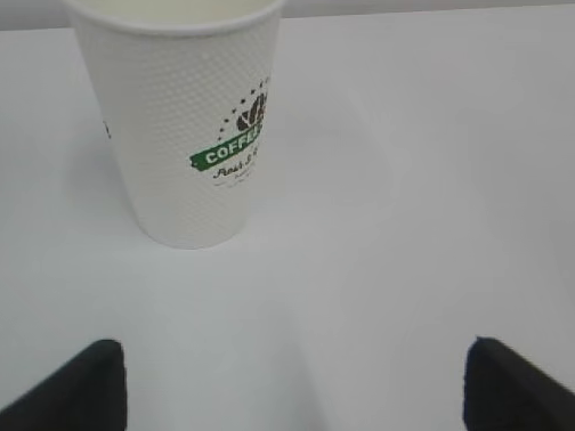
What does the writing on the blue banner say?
The banner is green, and it says COFFEE.
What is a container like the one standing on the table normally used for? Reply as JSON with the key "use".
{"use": "holding drinks"}
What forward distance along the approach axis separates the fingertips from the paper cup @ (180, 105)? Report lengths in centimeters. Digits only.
10.7
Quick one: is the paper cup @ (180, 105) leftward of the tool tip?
yes
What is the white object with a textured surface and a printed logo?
A paper coffee cup.
